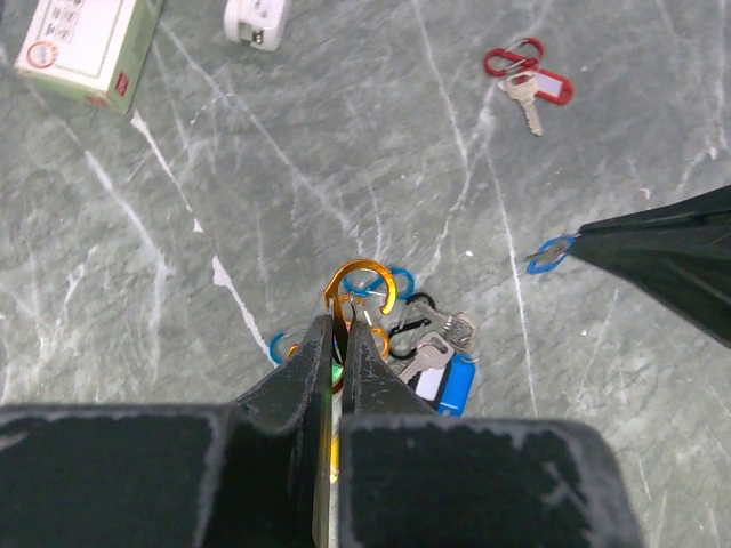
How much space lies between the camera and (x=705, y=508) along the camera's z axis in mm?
336

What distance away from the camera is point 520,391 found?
326 mm

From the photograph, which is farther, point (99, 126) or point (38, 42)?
point (99, 126)

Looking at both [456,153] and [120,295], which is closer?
[120,295]

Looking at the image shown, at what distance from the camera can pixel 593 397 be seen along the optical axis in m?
0.334

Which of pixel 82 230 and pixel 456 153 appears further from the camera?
pixel 456 153

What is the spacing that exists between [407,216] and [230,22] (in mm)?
181

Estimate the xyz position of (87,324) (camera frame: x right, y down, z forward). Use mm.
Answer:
(-180, 31, 289)

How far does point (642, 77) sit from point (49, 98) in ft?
1.516

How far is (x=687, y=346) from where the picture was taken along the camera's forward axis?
1.153ft

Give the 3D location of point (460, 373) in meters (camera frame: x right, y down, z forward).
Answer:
(0.068, 0.068, 0.314)

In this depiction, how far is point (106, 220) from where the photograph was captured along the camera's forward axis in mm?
299

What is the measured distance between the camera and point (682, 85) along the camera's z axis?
0.383 m

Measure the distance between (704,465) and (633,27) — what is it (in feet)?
1.195

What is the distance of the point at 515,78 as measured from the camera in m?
0.357

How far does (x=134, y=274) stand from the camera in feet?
0.974

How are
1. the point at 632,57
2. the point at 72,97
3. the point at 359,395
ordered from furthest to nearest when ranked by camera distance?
the point at 632,57, the point at 72,97, the point at 359,395

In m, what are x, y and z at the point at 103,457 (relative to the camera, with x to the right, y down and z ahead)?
(-0.020, 0.014, 0.033)

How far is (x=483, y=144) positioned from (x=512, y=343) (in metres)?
0.154

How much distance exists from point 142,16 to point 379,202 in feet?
0.664

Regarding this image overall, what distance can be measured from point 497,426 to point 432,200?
312 mm

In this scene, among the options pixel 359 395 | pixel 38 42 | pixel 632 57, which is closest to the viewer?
pixel 359 395

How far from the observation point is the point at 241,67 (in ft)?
1.069
